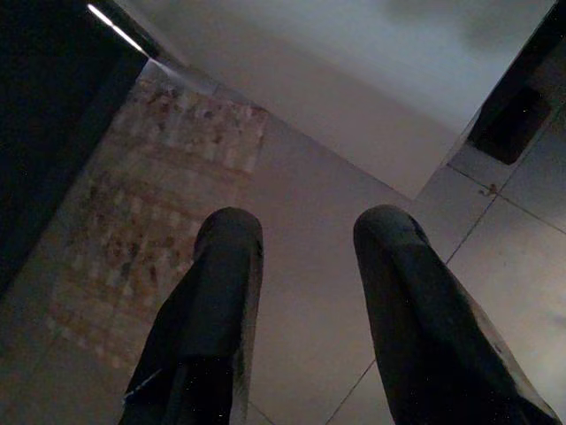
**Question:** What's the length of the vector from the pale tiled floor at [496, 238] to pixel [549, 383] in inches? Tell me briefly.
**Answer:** As the crow flies, the pale tiled floor at [496, 238] to pixel [549, 383] is 9.1 in.

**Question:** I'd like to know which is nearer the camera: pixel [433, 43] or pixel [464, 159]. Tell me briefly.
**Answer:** Between pixel [464, 159] and pixel [433, 43], the nearer to the camera turns out to be pixel [433, 43].

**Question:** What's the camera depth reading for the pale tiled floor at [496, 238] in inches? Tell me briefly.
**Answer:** The pale tiled floor at [496, 238] has a depth from the camera of 22.8 in.

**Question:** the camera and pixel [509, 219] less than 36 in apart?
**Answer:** Yes

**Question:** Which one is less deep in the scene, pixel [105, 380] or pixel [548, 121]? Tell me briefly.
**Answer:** Between pixel [105, 380] and pixel [548, 121], the one more in the foreground is pixel [548, 121].

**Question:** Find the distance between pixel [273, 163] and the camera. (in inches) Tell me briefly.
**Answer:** The distance between the lens and pixel [273, 163] is 27.7 in.

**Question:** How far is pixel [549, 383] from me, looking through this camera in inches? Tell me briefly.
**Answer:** Looking through the camera, pixel [549, 383] is about 21.3 in away.

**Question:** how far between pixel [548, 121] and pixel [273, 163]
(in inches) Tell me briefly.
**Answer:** In the real scene, pixel [548, 121] and pixel [273, 163] are separated by 18.6 in, point to point.

